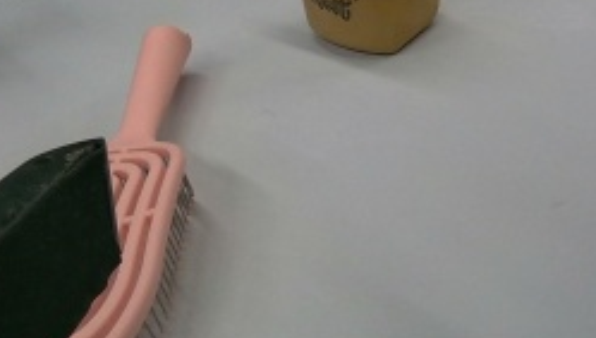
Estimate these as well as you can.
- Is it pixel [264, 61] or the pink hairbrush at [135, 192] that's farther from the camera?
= pixel [264, 61]
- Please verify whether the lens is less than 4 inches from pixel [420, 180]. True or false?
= False
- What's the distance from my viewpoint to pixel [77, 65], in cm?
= 38.6
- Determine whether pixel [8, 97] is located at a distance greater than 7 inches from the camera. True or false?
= True
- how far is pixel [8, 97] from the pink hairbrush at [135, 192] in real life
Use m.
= 0.222
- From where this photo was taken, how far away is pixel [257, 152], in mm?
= 265
